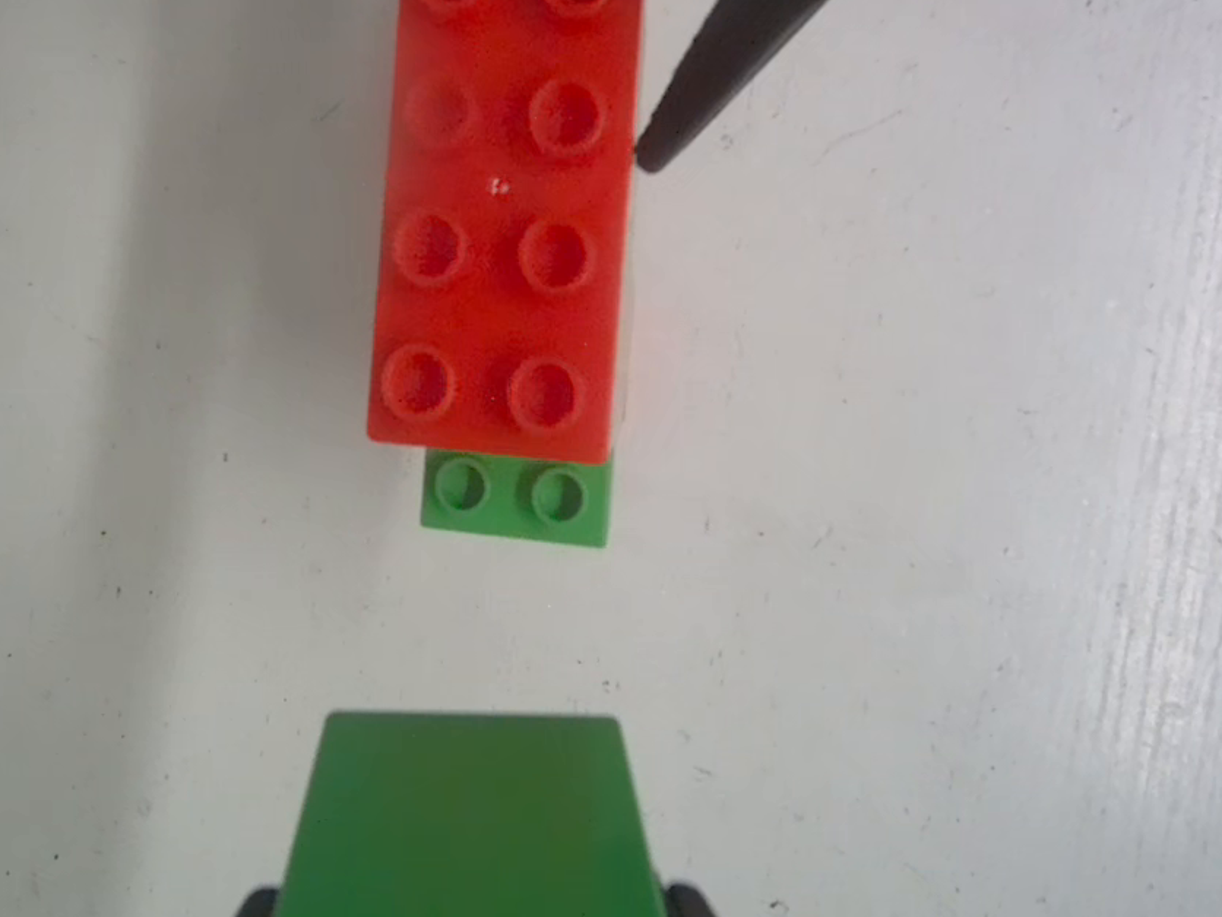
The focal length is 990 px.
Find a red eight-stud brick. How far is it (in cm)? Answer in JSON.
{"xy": [509, 196], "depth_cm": 11.9}
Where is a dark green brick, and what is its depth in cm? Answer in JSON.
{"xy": [471, 878], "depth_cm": 8.0}
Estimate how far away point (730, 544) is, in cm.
25.1
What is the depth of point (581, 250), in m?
0.118
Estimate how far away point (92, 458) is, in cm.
28.1
